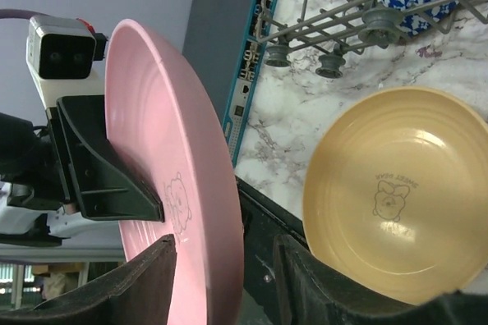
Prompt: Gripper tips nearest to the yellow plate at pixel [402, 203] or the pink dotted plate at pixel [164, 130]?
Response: pink dotted plate

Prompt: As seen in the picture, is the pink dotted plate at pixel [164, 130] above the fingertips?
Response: yes

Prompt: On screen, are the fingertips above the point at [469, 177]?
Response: no

